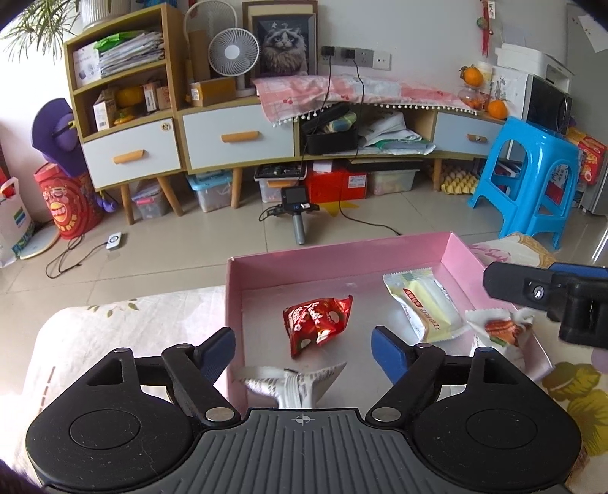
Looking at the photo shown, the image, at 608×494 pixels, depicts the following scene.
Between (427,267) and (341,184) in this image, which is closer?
(427,267)

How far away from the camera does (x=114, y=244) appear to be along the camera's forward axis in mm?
879

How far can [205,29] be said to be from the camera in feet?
2.389

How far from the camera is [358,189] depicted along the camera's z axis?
3.498ft

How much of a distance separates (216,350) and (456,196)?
1.308 m

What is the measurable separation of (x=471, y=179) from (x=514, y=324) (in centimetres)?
131.1

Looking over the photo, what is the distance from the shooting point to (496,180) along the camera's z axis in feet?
3.416

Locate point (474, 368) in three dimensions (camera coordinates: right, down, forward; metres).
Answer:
(0.055, 0.034, 0.075)

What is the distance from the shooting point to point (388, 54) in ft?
3.118

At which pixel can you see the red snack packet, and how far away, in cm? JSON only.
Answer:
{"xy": [316, 323], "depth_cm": 21.9}

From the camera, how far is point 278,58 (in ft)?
2.943

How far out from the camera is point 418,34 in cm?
88.1

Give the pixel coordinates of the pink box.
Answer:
[236, 304]

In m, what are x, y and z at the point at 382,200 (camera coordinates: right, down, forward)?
(0.315, -0.254, 1.093)

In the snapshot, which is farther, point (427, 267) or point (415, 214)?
point (415, 214)

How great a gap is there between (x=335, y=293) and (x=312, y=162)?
848 mm

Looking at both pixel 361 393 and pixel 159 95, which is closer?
pixel 361 393

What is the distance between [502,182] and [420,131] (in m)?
0.488

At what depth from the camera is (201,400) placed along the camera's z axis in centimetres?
6.6
